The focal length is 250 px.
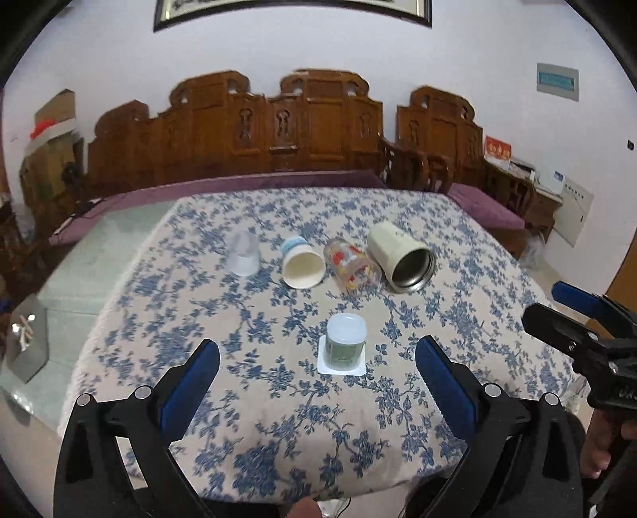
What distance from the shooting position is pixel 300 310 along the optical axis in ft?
1.218

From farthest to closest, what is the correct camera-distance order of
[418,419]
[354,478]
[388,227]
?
[388,227]
[418,419]
[354,478]

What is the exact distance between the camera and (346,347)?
10.33 inches

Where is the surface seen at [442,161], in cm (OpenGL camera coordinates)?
(53.9, 47.6, -89.1)

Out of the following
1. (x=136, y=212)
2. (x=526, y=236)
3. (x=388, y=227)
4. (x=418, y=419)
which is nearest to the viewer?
(x=418, y=419)

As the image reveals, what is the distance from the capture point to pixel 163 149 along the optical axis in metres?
1.180

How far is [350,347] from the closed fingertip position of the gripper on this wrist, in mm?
145

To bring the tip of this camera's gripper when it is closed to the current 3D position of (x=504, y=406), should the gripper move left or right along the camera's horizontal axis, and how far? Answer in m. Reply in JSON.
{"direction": "right", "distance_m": 0.063}

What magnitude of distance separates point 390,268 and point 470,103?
1.740m

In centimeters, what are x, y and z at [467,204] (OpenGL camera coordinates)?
(75.0, 33.5, -102.9)

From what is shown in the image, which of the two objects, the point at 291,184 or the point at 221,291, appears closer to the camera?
the point at 221,291

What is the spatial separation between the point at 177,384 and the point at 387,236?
0.402 metres

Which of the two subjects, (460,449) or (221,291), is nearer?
(460,449)

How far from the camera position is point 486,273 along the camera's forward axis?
18.23 inches

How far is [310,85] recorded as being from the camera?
112.3cm

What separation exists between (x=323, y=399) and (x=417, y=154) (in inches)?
38.36

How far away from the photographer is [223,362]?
29.2cm

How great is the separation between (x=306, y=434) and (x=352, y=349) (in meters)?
0.111

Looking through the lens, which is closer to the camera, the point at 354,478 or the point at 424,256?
the point at 354,478

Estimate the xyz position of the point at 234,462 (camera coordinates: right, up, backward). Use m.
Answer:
(-0.089, -0.204, -0.191)

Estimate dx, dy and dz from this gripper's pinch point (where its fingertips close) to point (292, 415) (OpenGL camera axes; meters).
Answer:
(-0.029, -0.131, -0.114)

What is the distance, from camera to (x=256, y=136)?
1.238m

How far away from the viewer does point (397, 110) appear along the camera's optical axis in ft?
4.118

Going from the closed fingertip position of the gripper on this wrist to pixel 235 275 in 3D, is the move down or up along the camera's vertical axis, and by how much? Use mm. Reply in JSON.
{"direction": "up", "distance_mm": 27}

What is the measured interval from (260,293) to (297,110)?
1252mm

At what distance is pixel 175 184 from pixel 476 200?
69.03 inches

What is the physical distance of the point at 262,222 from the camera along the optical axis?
59.8cm
